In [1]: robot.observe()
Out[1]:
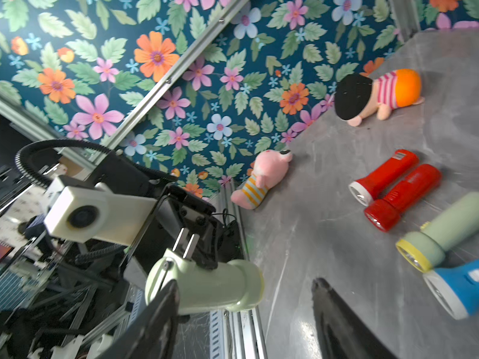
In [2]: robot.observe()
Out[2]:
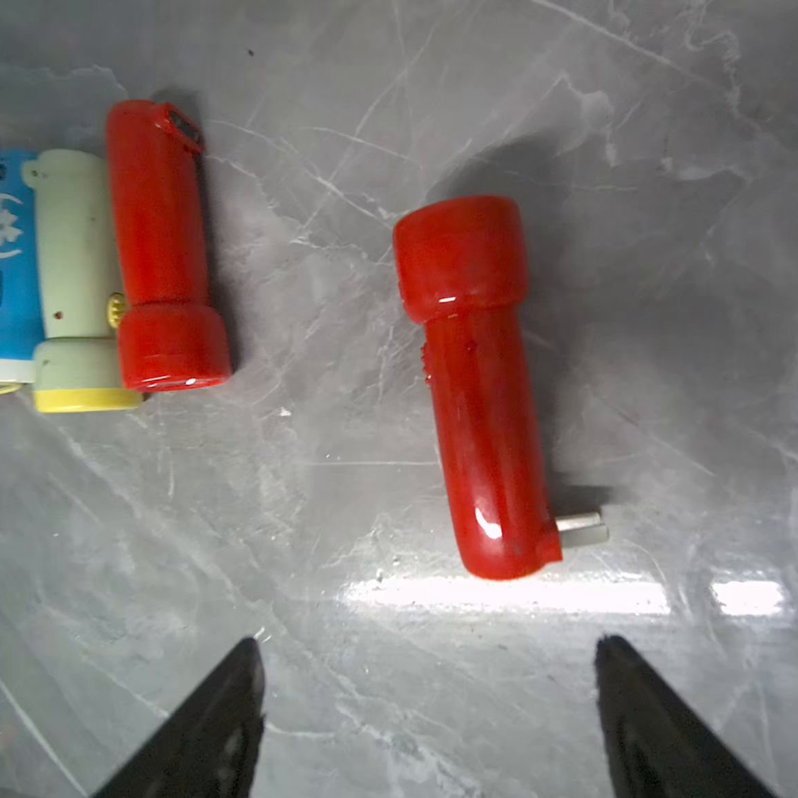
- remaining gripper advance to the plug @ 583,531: 0.075 m.
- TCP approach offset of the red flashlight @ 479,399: 0.076 m.
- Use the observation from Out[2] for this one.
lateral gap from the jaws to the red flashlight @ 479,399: Right 0.019 m.
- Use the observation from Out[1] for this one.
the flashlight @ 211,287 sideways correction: Left 0.024 m.
